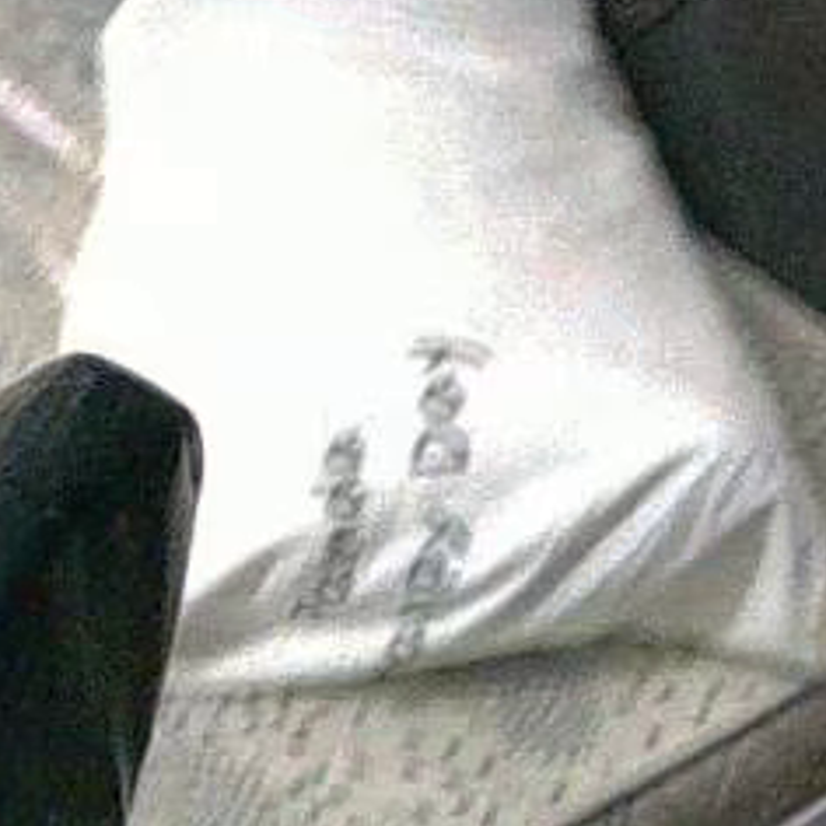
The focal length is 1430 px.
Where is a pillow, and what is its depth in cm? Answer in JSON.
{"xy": [463, 372], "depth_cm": 61.7}
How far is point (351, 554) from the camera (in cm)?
59.4
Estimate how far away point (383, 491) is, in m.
0.597
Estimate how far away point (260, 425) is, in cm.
60.7
